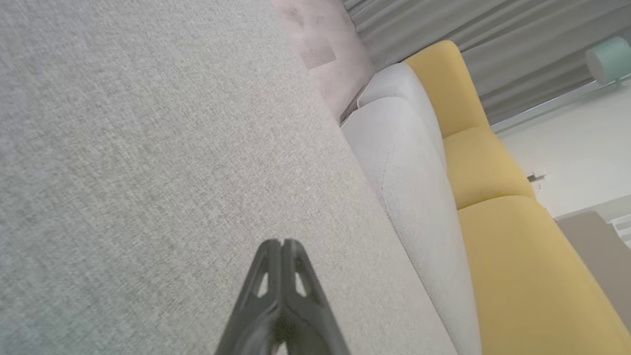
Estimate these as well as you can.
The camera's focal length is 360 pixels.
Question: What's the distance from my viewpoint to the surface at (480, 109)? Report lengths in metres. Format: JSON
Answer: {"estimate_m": 2.798}

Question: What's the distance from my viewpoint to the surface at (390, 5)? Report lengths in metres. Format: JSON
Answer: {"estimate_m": 3.471}

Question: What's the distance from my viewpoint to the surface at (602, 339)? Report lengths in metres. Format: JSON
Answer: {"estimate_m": 0.832}

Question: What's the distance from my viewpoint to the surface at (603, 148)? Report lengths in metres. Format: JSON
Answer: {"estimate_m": 2.260}

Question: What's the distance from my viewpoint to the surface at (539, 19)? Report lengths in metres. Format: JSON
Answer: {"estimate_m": 3.250}

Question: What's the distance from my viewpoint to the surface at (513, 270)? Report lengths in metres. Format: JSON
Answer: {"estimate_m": 1.180}

